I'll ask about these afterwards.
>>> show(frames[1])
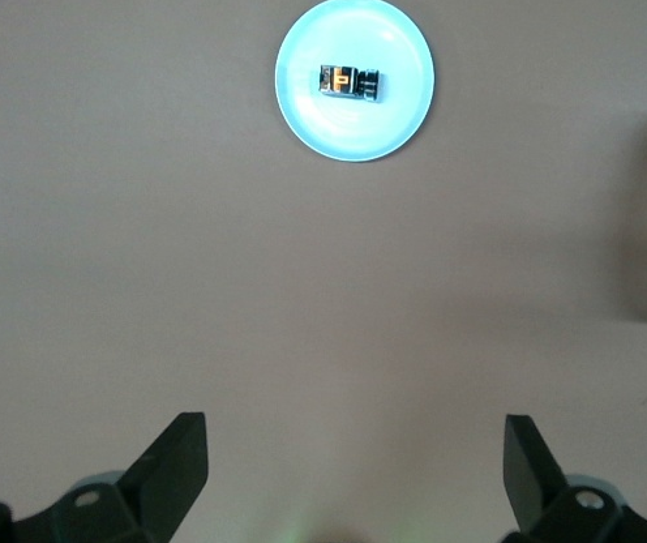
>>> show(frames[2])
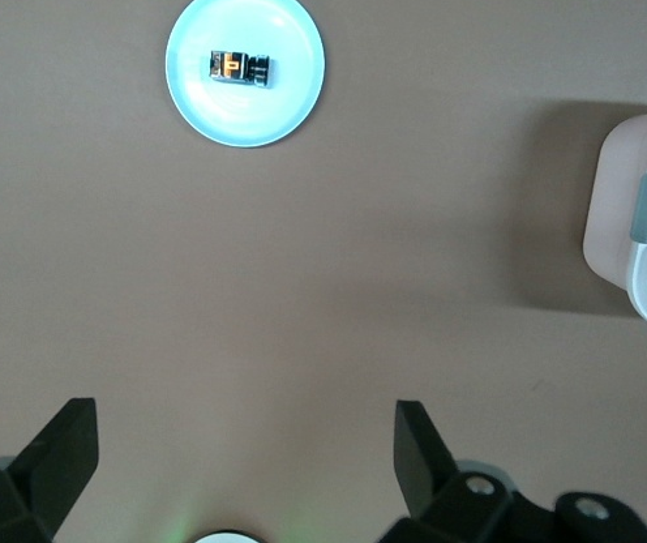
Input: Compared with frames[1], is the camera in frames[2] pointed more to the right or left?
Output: Right
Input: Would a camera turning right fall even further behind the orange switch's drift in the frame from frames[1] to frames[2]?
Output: Yes
